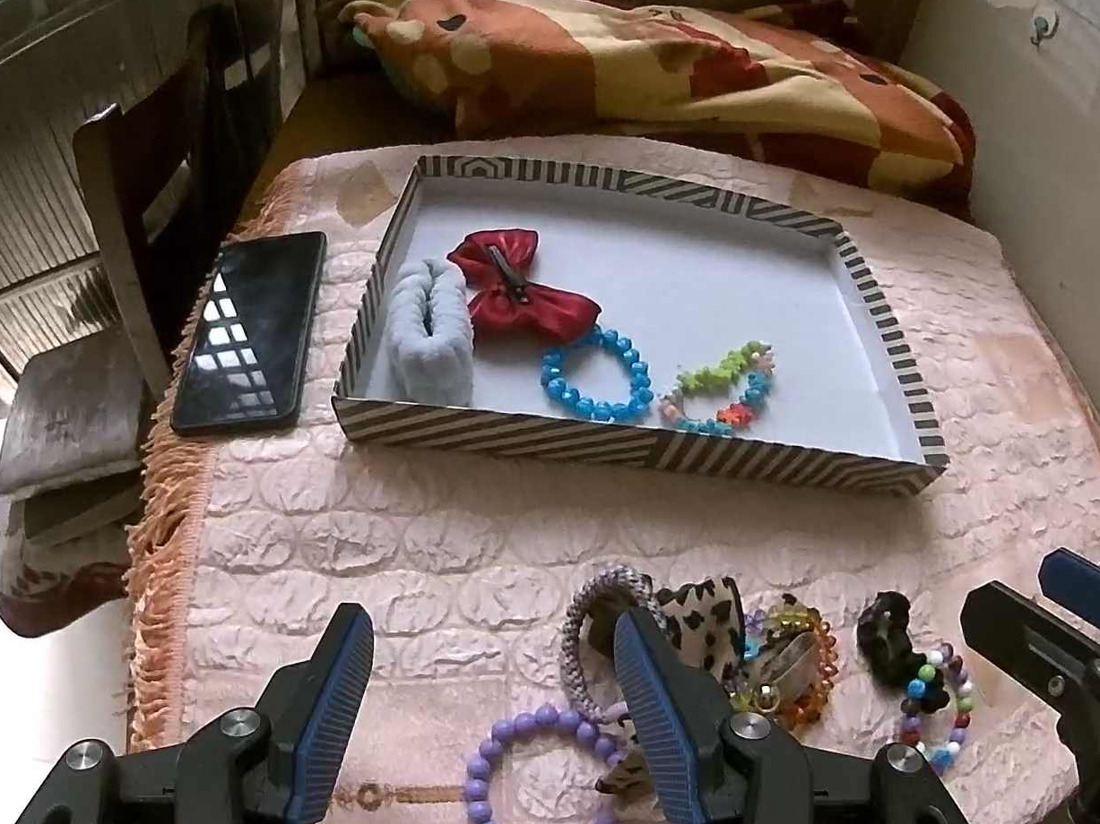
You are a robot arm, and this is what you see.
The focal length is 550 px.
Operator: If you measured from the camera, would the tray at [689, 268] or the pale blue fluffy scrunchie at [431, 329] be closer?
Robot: The pale blue fluffy scrunchie is nearer.
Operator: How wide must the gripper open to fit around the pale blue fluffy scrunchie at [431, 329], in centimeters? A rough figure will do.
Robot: Close to 4 cm.
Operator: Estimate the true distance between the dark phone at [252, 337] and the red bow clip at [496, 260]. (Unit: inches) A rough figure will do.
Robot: Just about 6 in.
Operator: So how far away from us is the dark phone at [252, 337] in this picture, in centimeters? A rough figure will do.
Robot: Approximately 29 cm.
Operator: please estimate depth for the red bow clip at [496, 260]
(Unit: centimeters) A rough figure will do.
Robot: The depth is 30 cm.
